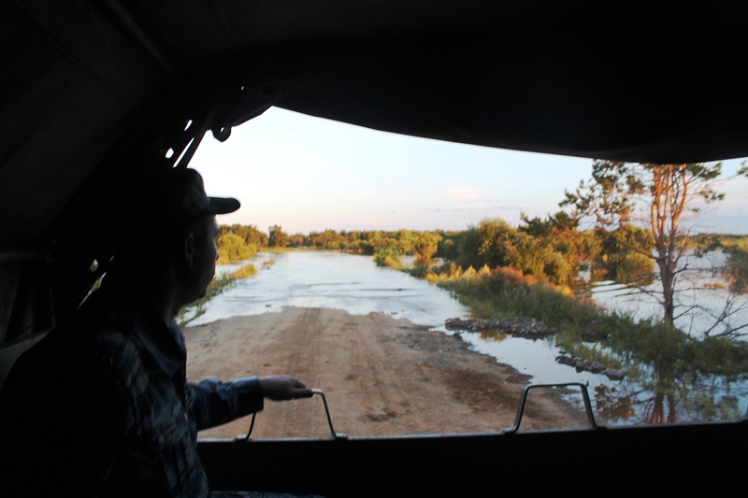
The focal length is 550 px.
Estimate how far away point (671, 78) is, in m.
1.466
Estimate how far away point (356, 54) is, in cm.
140.4
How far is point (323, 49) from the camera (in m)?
1.374
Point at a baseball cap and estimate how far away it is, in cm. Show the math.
Position in the image: (172, 199)
Opposite edges: (122, 201), (237, 200)
Size in the image = √((237 - 122)² + (201 - 200)²) = 115 px
Real size ≈ 22.2 cm
Depth = focal length · real size / size in the image = 550 · 22.2 / 115 = 106.2 cm
